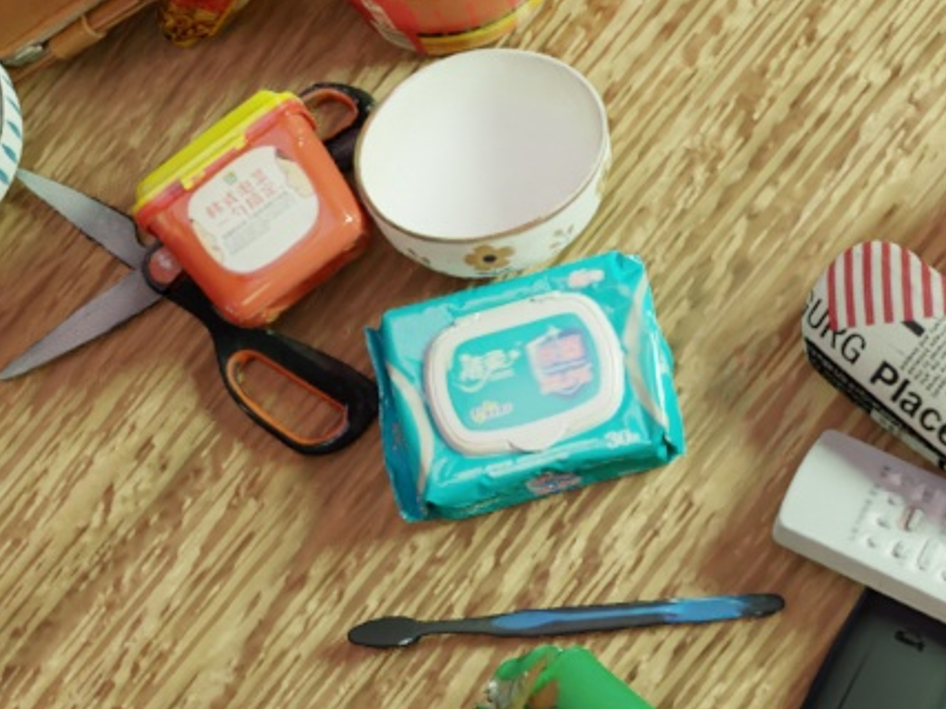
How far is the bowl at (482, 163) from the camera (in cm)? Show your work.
Edge pixels: (353, 163), (609, 163)
True span ≈ 11.5 cm
Span in the image = 609 − 353 = 256 px
Focal length ≈ 2030 px
Distance from the camera = focal length × true span ÷ span in the image = 2030 × 11.5 ÷ 256 = 91.2 cm
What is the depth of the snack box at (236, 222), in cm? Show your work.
Edge pixels: (264, 89), (262, 328)
True span ≈ 10.8 cm
Span in the image = √((264 − 262)² + (328 − 89)²) = 239 px
Distance from the camera = focal length × true span ÷ span in the image = 2030 × 10.8 ÷ 239 = 91.7 cm
